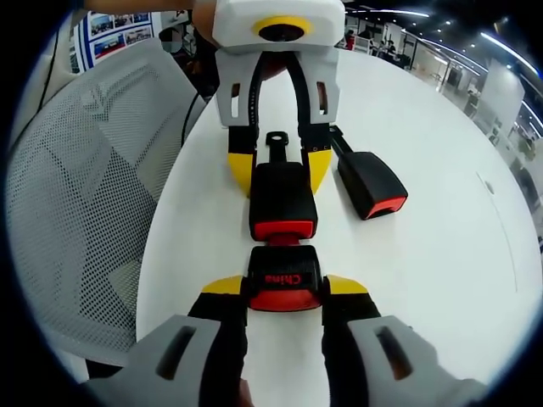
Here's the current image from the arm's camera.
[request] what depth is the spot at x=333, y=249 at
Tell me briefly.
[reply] It's roughly 14.6 centimeters from the lens.
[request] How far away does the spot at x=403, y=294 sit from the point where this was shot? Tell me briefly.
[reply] I'd say 11.6 centimeters.
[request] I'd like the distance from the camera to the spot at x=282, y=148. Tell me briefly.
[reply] I'd say 20.7 centimeters.
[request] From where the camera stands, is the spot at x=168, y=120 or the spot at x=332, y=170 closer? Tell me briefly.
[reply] The spot at x=332, y=170, I think.
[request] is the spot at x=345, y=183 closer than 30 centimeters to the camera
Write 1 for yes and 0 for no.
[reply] 1
